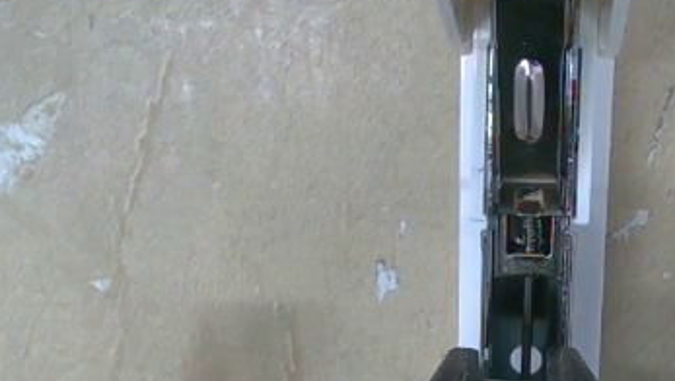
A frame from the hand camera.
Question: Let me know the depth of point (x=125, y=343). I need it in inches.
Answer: 8.0 in

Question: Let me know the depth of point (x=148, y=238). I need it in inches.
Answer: 7.8 in

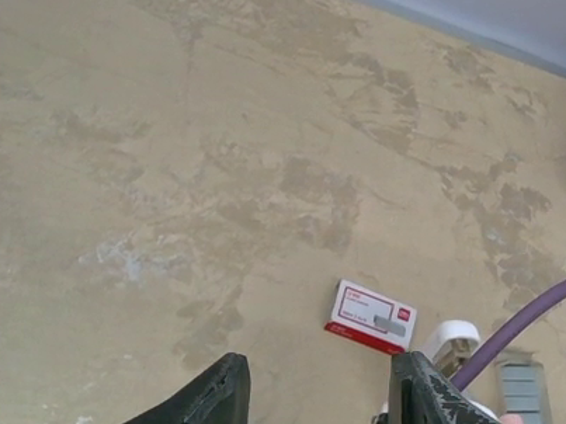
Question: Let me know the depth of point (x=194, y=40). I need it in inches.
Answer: 22.6 in

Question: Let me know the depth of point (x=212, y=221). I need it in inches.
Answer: 19.4 in

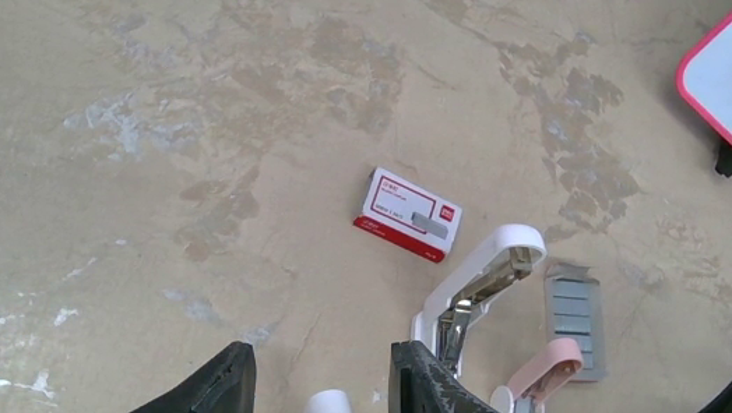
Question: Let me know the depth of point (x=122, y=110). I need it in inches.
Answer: 14.7 in

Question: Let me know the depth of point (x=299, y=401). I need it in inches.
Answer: 14.2 in

